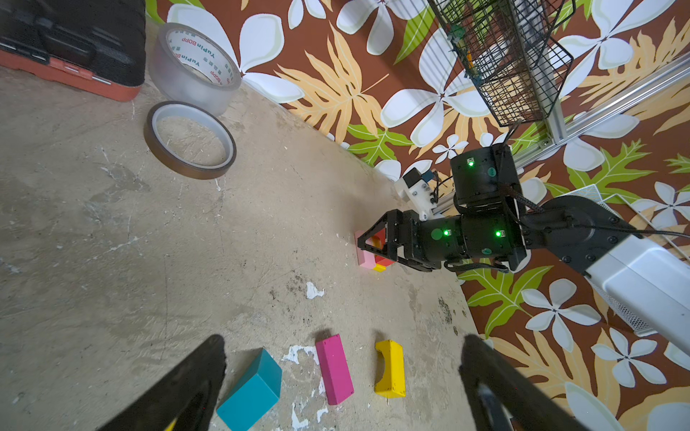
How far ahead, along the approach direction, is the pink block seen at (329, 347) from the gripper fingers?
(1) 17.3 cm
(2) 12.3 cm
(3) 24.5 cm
2
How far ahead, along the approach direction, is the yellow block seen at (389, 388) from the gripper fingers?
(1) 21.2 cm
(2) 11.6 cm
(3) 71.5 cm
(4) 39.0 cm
2
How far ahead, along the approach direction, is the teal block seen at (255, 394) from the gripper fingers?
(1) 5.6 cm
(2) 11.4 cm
1
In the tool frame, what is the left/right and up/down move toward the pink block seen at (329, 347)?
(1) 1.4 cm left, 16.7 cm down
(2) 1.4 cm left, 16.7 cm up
1
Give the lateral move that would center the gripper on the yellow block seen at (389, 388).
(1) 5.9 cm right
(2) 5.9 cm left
1
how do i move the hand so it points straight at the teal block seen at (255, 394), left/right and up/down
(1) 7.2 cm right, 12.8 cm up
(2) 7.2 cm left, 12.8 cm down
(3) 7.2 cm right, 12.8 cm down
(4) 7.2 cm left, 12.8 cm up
2
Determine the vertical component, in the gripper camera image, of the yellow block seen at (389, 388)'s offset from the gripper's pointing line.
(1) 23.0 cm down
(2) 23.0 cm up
1
